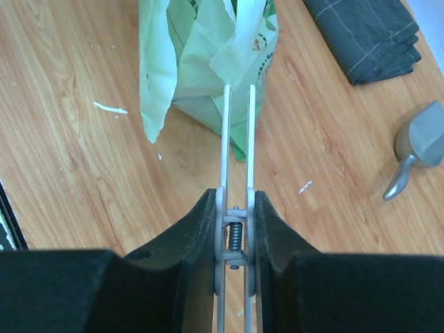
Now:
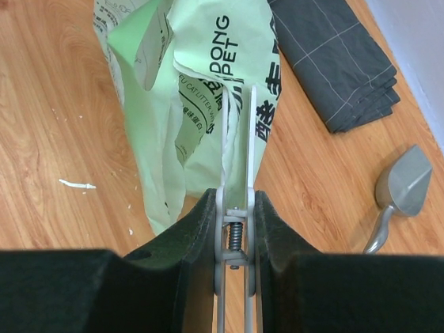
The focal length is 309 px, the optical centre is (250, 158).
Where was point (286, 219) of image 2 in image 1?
[308, 161]
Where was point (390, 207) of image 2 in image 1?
[410, 157]
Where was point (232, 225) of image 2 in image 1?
moved
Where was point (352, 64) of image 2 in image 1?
[374, 18]
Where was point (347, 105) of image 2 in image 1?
[369, 56]
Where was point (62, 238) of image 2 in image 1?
[97, 156]
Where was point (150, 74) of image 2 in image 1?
out of view
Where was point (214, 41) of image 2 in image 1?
out of view
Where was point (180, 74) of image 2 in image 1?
out of view
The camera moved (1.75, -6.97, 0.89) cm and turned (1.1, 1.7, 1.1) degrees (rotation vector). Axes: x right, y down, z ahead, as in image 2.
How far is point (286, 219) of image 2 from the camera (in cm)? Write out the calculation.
Same point in image 1: (308, 161)
Lens distortion: small
Without the rotation = (308, 161) rotated by (-1.1, -1.7, -1.1) degrees = (299, 166)
Parallax in y = 166 - 219 = -53 px
Pixels from centre = 166 - 158 = 8 px
Depth = (focal length * move down - pixels from centre * move ahead) / parallax = (309 * (-6.97) - 8 * 0.89) / (-53) = (-2153.73 - 7.12) / (-53) = -2160.85 / (-53) = 40.8 cm
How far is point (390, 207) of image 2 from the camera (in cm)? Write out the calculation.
Same point in image 1: (410, 157)
Lens distortion: small
Without the rotation = (410, 157) rotated by (-1.1, -1.7, -1.1) degrees = (399, 160)
Parallax in y = 160 - 207 = -47 px
Pixels from centre = 160 - 158 = 2 px
Depth = (focal length * move down - pixels from centre * move ahead) / parallax = (309 * (-6.97) - 2 * 0.89) / (-47) = (-2153.73 - 1.78) / (-47) = -2155.51 / (-47) = 45.9 cm
